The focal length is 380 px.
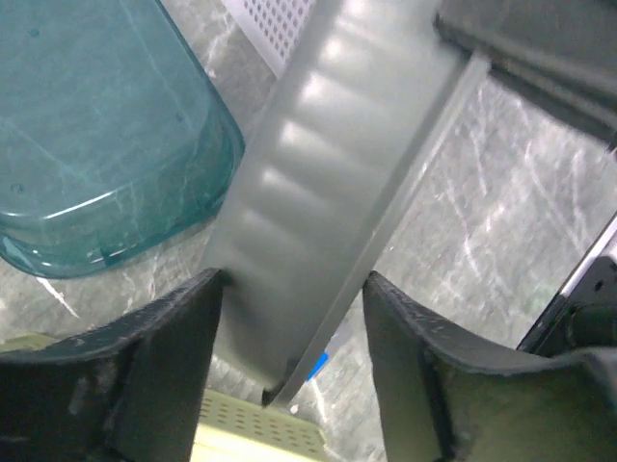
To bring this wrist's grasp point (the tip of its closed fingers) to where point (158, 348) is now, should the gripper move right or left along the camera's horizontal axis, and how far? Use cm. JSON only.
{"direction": "left", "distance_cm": 3.1}

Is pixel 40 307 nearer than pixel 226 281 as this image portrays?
No

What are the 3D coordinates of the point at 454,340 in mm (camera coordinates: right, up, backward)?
(32, -23, -82)

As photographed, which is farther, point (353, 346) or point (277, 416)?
point (353, 346)

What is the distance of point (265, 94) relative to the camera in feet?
1.387

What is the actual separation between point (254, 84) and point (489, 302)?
35.8 cm

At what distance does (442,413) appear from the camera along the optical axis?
72 millimetres

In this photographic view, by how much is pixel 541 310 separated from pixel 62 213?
0.515 metres

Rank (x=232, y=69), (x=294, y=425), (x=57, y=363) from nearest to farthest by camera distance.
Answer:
(x=57, y=363) → (x=294, y=425) → (x=232, y=69)

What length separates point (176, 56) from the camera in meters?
0.413

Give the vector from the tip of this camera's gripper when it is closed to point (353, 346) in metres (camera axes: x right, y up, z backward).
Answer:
(0.045, -0.095, -0.228)

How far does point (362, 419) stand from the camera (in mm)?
363

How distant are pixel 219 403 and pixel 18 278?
0.697 ft

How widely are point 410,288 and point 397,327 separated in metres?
0.314

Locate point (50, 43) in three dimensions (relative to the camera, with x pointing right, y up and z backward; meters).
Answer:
(-0.267, 0.198, -0.388)

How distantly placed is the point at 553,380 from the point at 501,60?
10.1 centimetres

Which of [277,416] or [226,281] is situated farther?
[277,416]

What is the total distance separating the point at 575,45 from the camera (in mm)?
107

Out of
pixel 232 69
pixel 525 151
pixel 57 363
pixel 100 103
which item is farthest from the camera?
pixel 525 151

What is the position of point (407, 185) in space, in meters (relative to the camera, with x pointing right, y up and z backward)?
(0.033, 0.016, -0.126)

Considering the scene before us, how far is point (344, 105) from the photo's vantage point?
12.8 centimetres

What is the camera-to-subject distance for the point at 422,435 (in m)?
0.082

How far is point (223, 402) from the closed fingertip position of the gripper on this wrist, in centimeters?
22.5

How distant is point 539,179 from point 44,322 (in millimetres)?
560

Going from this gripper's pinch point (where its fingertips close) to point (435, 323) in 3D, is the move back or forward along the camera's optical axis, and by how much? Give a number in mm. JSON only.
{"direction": "back", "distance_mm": 56}

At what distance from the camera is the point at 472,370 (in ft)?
0.198

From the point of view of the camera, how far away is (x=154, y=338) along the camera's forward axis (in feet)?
0.262
